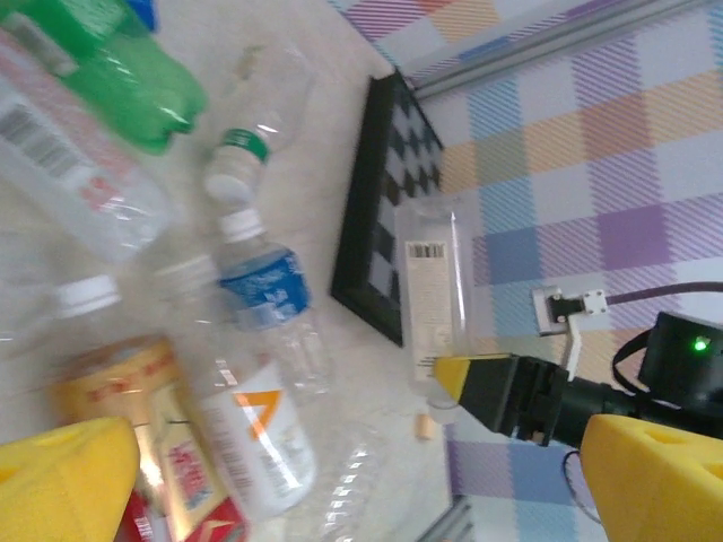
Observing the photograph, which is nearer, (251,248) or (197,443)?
(197,443)

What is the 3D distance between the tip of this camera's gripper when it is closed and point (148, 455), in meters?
0.179

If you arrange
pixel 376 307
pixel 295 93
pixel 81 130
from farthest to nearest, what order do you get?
pixel 376 307
pixel 295 93
pixel 81 130

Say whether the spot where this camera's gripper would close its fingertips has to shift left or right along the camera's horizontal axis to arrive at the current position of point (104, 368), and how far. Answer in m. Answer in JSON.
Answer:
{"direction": "left", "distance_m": 0.125}

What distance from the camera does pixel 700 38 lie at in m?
0.632

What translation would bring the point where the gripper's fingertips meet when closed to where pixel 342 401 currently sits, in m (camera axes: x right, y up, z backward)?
(-0.014, -0.105, -0.389)

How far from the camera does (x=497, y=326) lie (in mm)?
752

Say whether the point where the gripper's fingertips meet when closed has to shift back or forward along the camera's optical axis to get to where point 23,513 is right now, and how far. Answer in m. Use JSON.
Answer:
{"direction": "back", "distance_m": 0.029}

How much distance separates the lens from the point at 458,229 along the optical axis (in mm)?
349

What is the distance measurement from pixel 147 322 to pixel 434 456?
0.506 m

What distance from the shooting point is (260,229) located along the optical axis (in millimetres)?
340

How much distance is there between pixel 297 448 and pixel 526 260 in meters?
0.555

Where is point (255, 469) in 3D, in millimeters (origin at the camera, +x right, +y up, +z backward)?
(-66, -130, -292)

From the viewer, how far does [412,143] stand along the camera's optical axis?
64.1cm

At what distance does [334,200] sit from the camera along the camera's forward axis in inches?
20.55

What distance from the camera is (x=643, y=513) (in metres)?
0.075

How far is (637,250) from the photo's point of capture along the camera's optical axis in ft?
2.143

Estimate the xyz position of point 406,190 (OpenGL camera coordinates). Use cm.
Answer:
(6.9, 11.1, -59.9)

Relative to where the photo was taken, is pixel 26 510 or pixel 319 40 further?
pixel 319 40

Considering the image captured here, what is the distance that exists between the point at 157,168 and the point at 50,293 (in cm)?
11.7

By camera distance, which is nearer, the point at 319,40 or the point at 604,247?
the point at 319,40

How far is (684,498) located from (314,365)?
0.337 meters

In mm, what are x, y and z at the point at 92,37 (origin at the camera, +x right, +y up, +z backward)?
(-143, 127, -238)

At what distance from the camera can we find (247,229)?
1.091 feet

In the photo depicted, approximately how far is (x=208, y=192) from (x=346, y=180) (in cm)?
23.5

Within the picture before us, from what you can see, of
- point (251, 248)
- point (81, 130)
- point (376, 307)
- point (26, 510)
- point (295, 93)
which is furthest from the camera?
point (376, 307)

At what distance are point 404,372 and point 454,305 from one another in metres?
0.282
